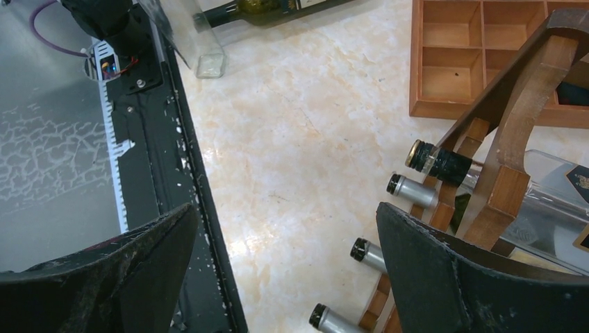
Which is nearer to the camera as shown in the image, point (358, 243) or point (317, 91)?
point (358, 243)

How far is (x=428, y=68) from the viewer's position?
466 mm

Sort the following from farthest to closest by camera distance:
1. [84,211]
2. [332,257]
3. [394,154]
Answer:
[84,211] → [394,154] → [332,257]

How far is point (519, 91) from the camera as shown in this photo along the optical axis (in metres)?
0.191

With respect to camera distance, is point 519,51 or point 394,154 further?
point 394,154

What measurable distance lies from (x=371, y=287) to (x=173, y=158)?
35.3 cm

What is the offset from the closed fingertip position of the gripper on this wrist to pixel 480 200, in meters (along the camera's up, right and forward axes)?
(0.002, 0.110, 0.021)

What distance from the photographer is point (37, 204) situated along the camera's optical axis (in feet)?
1.589

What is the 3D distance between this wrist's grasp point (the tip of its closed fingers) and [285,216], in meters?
0.289

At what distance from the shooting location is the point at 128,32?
0.498 metres

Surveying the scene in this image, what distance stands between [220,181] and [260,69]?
0.204m

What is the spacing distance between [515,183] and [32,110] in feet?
2.361

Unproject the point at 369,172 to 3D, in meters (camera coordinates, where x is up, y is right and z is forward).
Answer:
(-0.006, 0.109, 0.436)

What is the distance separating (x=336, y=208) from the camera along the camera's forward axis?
42.7cm

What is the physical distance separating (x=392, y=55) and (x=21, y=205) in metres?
0.655

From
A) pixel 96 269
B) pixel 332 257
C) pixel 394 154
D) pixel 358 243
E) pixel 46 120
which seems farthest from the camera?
pixel 46 120

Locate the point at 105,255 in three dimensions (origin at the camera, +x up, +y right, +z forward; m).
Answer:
(-0.024, -0.053, 0.083)

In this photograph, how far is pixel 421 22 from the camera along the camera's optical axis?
0.443 metres

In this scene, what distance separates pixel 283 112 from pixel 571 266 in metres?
0.380

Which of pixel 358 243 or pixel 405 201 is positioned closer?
pixel 358 243

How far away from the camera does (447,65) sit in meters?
0.460

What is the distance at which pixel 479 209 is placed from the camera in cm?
16.3

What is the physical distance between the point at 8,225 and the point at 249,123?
42.3cm

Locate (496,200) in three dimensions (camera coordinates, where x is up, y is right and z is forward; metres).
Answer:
(-0.017, 0.106, 0.156)

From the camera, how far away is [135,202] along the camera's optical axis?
0.464 m

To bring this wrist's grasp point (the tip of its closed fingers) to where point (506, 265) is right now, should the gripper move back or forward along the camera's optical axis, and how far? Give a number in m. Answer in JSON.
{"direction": "back", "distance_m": 0.073}

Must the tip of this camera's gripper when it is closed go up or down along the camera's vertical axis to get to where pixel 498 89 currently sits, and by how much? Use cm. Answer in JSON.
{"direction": "up", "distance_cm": 8.4}
